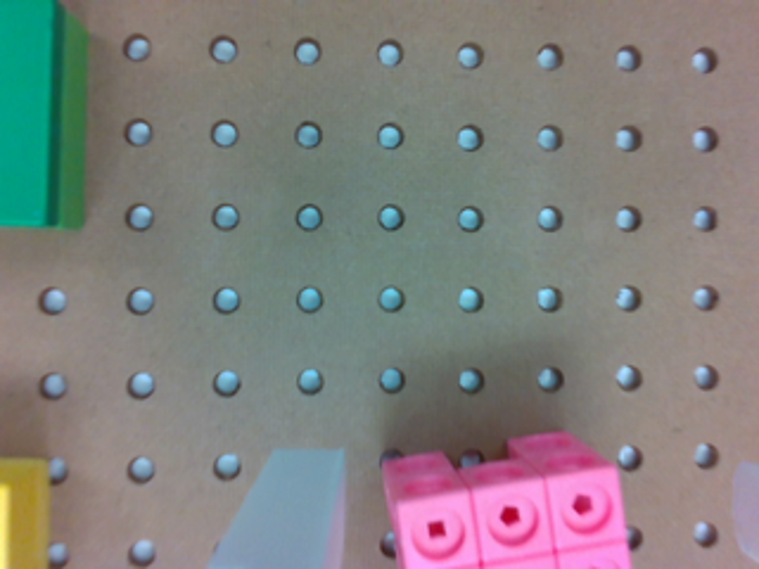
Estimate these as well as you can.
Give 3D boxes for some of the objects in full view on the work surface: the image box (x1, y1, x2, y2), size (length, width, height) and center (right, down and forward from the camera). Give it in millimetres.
pink toy block: [508, 431, 591, 460]; [21, 4, 19]; [50, 48, 221] mm

